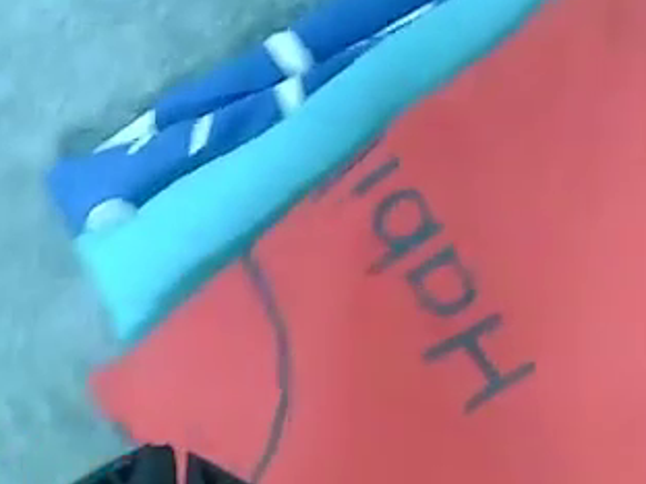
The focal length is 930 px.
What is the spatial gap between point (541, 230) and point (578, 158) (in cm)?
1.5

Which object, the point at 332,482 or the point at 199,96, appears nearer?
the point at 332,482

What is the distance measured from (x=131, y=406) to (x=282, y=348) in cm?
3.5

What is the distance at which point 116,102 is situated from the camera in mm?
229

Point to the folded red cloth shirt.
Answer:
(553, 344)

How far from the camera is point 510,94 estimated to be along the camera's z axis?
0.625ft

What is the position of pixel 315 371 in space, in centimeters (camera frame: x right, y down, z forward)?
(-0.1, 2.7, 19.3)

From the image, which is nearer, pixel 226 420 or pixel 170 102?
pixel 226 420

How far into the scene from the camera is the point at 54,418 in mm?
235

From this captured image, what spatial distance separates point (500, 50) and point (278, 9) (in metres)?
0.060

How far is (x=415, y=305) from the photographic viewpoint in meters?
0.190

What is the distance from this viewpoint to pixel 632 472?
0.614ft

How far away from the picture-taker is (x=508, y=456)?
0.619ft

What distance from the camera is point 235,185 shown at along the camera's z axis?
205 millimetres

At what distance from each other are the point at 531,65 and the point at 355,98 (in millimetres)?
36

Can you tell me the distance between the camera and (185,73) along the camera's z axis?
0.229m

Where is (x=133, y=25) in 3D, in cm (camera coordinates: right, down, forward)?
(-4.6, -5.2, 22.8)
